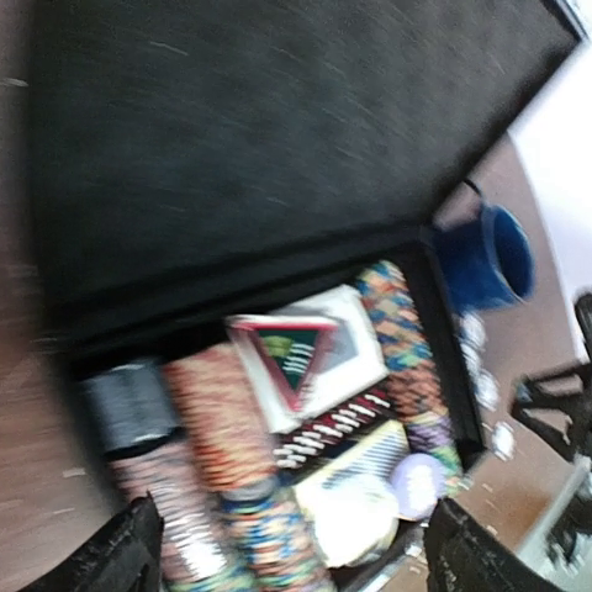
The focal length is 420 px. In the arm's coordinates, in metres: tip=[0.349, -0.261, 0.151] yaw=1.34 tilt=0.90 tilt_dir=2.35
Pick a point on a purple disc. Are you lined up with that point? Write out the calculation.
Purple disc: pixel (417, 477)
Spot straight below the gripper: (174, 479)
Offset right in the picture ≈ 0.169 m
Offset up in the picture ≈ -0.011 m
Picture right, in the arm's axes = (cos(yaw), sin(yaw)) = (cos(1.34), sin(1.34)) = (0.229, 0.973)
Picture up, in the arm's axes = (-sin(yaw), cos(yaw)) = (-0.973, 0.229)
Move = offset right * picture right + offset up * picture up = 0.169 * (0.229, 0.973) + (-0.011) * (-0.973, 0.229) = (0.049, 0.162) m
Target = tip + move = (0.349, -0.261) + (0.049, 0.162) = (0.398, -0.099) m
Length of the move = sqrt(0.049^2 + 0.162^2) = 0.169 m
Lined up (within 0.02 m)? 0.169 >= 0.02, so no
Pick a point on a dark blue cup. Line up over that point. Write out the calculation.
Dark blue cup: pixel (485, 255)
Spot straight below the gripper: (174, 479)
Offset right in the picture ≈ 0.216 m
Offset up in the picture ≈ 0.150 m
Picture right, in the arm's axes = (cos(yaw), sin(yaw)) = (cos(1.34), sin(1.34)) = (0.229, 0.973)
Picture up, in the arm's axes = (-sin(yaw), cos(yaw)) = (-0.973, 0.229)
Move = offset right * picture right + offset up * picture up = 0.216 * (0.229, 0.973) + 0.150 * (-0.973, 0.229) = (-0.096, 0.245) m
Target = tip + move = (0.349, -0.261) + (-0.096, 0.245) = (0.253, -0.016) m
Length of the move = sqrt((-0.096)^2 + 0.245^2) = 0.263 m
Lined up to begin with (within 0.02 m)? 0.263 >= 0.02, so no
